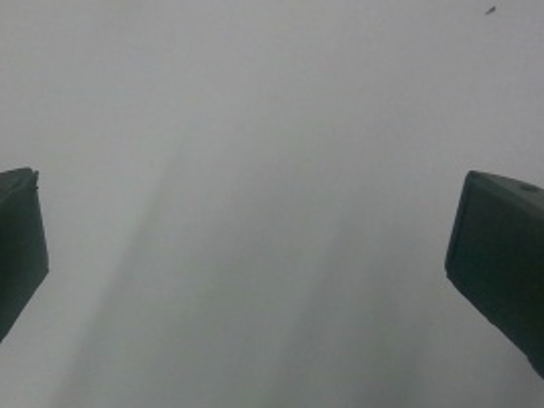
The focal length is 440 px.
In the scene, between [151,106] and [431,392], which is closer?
[431,392]

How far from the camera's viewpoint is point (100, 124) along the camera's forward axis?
0.219 meters

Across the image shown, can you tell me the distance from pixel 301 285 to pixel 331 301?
12 millimetres

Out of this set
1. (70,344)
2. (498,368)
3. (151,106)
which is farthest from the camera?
(151,106)

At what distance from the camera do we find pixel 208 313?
0.542ft

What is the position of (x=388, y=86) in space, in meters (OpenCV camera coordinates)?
(0.046, -0.047, 0.183)

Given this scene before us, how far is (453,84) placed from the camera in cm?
17.7

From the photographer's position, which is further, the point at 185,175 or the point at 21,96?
the point at 21,96

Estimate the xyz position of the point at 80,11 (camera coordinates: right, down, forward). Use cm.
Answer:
(-12.0, -12.1, 26.2)

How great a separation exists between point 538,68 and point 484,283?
0.385 ft

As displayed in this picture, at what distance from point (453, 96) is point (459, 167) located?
0.097ft

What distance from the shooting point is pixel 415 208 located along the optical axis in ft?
0.534

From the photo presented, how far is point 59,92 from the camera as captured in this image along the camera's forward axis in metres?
0.237

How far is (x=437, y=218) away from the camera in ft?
0.524

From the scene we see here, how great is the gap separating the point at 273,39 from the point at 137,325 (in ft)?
0.469

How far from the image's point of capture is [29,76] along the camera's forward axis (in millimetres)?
250

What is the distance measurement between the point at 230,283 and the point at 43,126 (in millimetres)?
146

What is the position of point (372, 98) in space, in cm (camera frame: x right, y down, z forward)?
(4.0, -4.2, 18.3)

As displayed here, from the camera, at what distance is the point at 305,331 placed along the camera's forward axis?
154 mm

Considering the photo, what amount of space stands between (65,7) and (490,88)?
0.247 meters

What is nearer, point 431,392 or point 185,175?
point 431,392

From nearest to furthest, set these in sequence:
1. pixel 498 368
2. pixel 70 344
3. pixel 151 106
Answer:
pixel 498 368 → pixel 70 344 → pixel 151 106

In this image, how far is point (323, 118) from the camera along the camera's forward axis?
18.5cm
